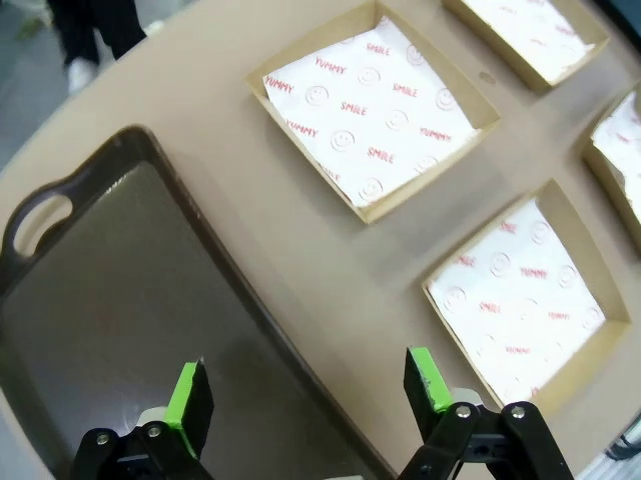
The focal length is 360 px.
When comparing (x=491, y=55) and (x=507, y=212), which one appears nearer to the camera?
(x=507, y=212)

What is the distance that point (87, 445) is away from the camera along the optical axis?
75 mm

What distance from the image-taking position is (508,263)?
248 mm

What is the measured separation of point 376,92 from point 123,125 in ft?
0.72

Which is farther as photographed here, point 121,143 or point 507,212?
point 121,143

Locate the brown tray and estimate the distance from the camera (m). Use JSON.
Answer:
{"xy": [121, 300], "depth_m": 0.257}

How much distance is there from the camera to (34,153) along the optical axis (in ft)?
0.94

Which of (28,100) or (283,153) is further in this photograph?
(28,100)

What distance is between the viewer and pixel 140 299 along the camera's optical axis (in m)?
0.26

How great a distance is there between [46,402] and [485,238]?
1.360 ft

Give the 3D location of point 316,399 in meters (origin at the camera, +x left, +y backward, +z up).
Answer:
(0.002, -0.242, -0.110)

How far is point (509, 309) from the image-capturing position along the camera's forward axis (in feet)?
0.80

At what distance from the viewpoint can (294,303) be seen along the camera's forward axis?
9.98 inches

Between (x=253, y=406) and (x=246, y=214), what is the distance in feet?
0.46

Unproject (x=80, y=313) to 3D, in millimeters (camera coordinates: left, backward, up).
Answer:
(203, -258, -58)

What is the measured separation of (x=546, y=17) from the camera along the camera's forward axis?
264 mm

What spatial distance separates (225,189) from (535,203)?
9.50 inches

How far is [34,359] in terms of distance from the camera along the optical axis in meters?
0.26
